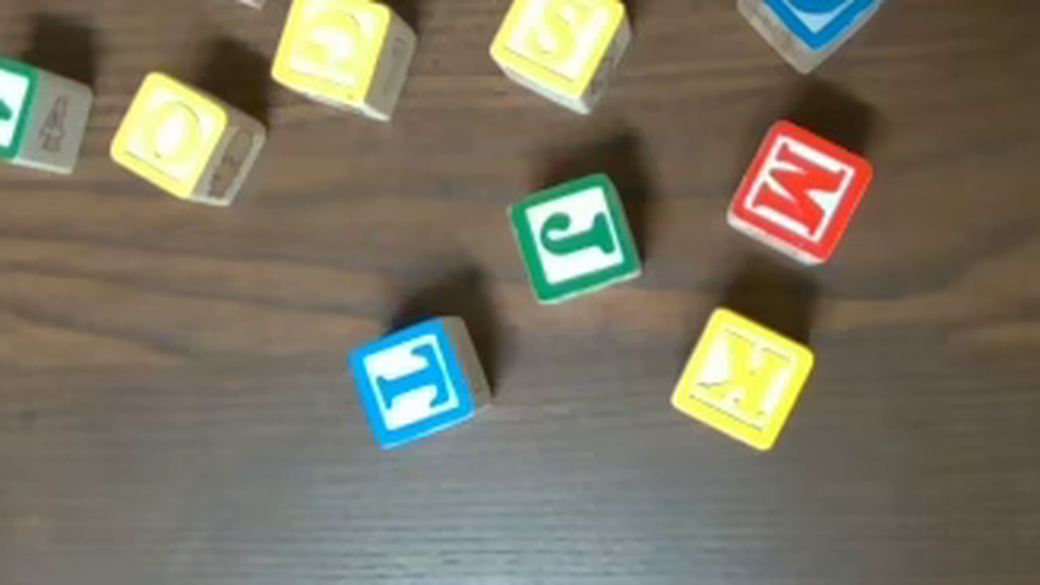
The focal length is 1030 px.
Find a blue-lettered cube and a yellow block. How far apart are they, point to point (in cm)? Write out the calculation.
Blue-lettered cube: at (422, 381), depth ≈ 29.5 cm
Yellow block: at (750, 368), depth ≈ 28.1 cm
Gap in the image plane ≈ 9.1 cm
Depth gap = 29.5 - 28.1 = 1.4 cm
Straight-line distance = sqrt(gap in the image plane^2 + depth gap^2) = sqrt(9.1^2 + 1.4^2) = 9.2 cm
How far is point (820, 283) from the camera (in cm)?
30.8
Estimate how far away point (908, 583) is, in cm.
30.3
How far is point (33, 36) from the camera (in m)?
0.349
